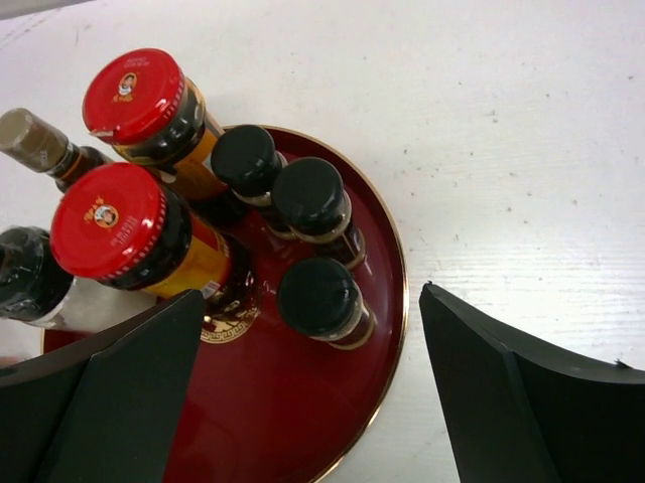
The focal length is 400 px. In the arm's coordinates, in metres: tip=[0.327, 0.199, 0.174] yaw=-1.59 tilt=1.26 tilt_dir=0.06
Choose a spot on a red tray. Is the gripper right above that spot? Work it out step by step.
Red tray: pixel (280, 403)
Spot straight below the gripper: (338, 320)
Error right in the image ~ -0.067 m
Error up in the image ~ -0.036 m
Image right, in the arm's axes = (cos(yaw), sin(yaw)) = (cos(-1.59), sin(-1.59)) = (-0.019, -1.000)
Image up, in the arm's axes = (-sin(yaw), cos(yaw)) = (1.000, -0.019)
Move = error right * image right + error up * image up = -0.067 * (-0.019, -1.000) + (-0.036) * (1.000, -0.019) = (-0.035, 0.068) m
Goal = tip + move = (0.327, 0.199) + (-0.035, 0.068) = (0.292, 0.267) m
Distance to move = sqrt((-0.035)**2 + 0.068**2) = 0.076 m
Lined up (within 0.02 m)? 0.076 >= 0.02, so no
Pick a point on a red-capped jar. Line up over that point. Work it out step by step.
Red-capped jar: pixel (124, 233)
Spot straight below the gripper: (338, 320)
Error right in the image ~ -0.102 m
Error up in the image ~ 0.043 m
Image right, in the arm's axes = (cos(yaw), sin(yaw)) = (cos(-1.59), sin(-1.59)) = (-0.019, -1.000)
Image up, in the arm's axes = (-sin(yaw), cos(yaw)) = (1.000, -0.019)
Move = error right * image right + error up * image up = -0.102 * (-0.019, -1.000) + 0.043 * (1.000, -0.019) = (0.045, 0.101) m
Goal = tip + move = (0.327, 0.199) + (0.045, 0.101) = (0.372, 0.300) m
Distance to move = sqrt(0.045**2 + 0.101**2) = 0.111 m
Already lined up (within 0.02 m)? 0.111 >= 0.02, so no
